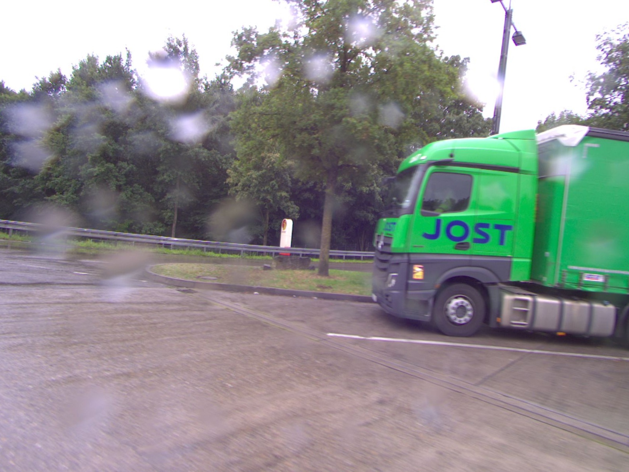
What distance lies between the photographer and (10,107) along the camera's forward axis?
3527cm

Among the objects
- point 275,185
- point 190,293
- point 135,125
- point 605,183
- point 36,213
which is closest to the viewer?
point 605,183

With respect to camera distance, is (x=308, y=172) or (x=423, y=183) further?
(x=308, y=172)

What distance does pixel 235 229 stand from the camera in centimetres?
3185

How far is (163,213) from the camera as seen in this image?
31.0 metres

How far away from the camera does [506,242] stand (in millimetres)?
6993

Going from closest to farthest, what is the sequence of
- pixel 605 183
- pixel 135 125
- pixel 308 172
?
pixel 605 183 → pixel 308 172 → pixel 135 125

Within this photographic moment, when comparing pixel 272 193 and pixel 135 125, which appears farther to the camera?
pixel 135 125

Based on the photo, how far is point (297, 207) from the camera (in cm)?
2667

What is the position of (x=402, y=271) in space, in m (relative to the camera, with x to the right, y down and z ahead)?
(1.62, 0.63, 7.01)

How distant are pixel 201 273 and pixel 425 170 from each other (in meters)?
7.07

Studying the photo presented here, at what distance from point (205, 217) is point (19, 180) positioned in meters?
16.7

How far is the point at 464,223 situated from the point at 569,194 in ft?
6.69

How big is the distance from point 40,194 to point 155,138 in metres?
12.5

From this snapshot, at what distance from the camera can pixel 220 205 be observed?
3641 centimetres

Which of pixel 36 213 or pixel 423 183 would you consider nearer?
pixel 423 183

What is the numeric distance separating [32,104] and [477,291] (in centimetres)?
4137

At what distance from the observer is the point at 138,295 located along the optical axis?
316 inches

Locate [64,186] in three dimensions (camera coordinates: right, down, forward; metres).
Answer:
(-20.53, -3.92, 33.36)

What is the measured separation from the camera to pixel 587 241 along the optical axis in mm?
6955

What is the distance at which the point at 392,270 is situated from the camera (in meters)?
7.23

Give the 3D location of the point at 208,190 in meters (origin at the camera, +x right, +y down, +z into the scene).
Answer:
(-10.50, -4.38, 39.64)

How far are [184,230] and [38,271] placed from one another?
24.7 m
